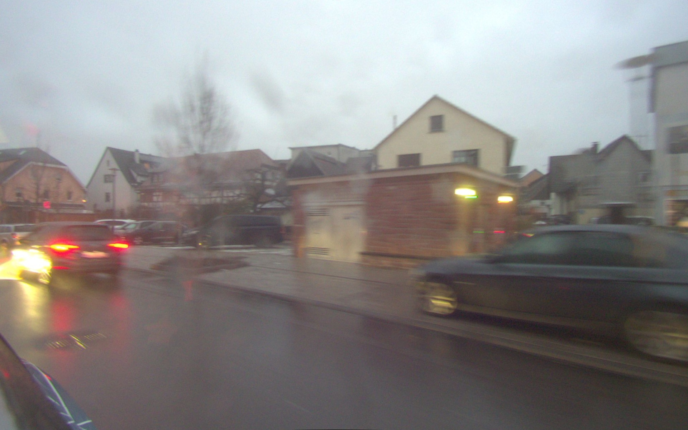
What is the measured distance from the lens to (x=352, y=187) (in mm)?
12409

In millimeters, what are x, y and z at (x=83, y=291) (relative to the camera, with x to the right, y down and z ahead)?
(-5731, 1704, 8030)

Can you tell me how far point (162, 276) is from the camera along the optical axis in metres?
10.8

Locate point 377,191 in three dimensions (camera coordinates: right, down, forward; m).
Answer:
(1.23, -0.69, 11.41)

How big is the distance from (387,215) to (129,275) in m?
7.29

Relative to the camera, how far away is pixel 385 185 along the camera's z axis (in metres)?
11.2

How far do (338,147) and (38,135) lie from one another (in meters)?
31.6

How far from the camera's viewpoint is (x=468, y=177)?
10884mm

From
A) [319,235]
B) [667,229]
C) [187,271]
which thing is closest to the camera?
[667,229]

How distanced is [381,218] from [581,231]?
23.0ft

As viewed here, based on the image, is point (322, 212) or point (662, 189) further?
point (662, 189)

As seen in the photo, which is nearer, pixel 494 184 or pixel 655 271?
pixel 655 271

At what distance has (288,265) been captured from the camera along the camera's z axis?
39.3 ft

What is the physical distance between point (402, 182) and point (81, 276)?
28.8 feet

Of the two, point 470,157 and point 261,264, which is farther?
point 470,157

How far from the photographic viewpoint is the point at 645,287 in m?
3.82

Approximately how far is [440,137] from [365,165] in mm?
22469

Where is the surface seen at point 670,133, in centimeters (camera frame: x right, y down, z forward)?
(1711, -402, 1845)

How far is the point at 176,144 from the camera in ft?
36.3

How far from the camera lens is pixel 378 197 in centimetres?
1135

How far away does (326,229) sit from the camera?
1312cm

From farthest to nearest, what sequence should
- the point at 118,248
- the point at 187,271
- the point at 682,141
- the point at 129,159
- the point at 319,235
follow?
the point at 129,159, the point at 682,141, the point at 319,235, the point at 187,271, the point at 118,248

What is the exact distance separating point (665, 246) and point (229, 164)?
1149 centimetres
